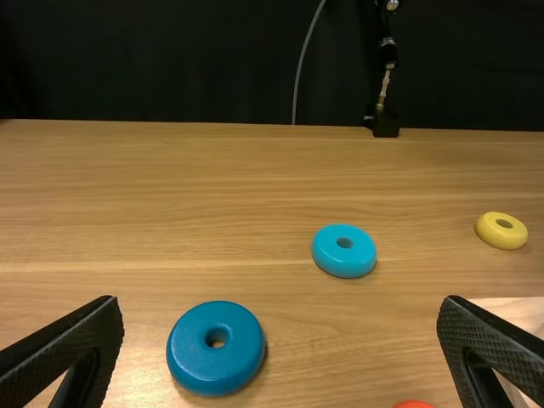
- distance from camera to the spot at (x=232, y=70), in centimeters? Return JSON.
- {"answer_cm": 63.6}
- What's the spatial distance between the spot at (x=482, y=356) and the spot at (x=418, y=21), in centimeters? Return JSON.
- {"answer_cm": 71.8}
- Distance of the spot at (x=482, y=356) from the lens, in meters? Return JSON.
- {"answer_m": 0.066}
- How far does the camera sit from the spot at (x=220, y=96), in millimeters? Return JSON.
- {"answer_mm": 660}
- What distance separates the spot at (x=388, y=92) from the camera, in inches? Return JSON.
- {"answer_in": 27.5}
